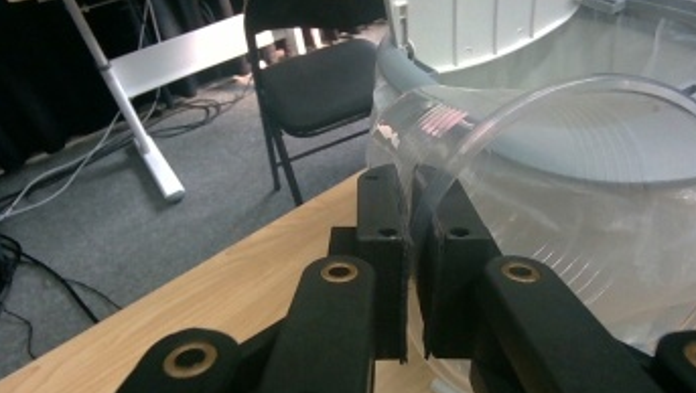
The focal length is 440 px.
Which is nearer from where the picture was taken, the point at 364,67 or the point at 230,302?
the point at 230,302

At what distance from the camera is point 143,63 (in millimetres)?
1623

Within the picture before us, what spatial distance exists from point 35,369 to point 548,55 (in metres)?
0.54

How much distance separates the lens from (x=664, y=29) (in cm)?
26.5

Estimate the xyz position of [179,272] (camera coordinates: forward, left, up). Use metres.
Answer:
(1.303, 0.489, -0.221)

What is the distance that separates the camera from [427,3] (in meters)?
0.24

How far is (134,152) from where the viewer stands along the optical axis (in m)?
1.82

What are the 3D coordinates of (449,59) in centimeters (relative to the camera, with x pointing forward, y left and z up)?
(27.6, -6.5, 8.7)

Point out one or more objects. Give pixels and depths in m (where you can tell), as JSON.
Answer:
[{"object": "clear plastic cup", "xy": [591, 197]}, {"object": "black folding chair", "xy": [319, 75], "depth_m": 1.134}, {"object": "white pedal bin", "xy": [690, 9], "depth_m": 0.249}]

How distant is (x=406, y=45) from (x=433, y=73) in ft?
0.11

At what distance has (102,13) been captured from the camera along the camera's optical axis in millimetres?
1622

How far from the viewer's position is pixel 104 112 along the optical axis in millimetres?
1887

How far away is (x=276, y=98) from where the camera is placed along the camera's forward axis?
3.542 ft

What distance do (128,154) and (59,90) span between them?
35.3 centimetres

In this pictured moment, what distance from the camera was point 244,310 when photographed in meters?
0.44

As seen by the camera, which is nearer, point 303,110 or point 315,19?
point 315,19

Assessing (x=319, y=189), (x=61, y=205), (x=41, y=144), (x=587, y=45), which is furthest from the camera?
(x=41, y=144)

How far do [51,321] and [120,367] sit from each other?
104.8 centimetres
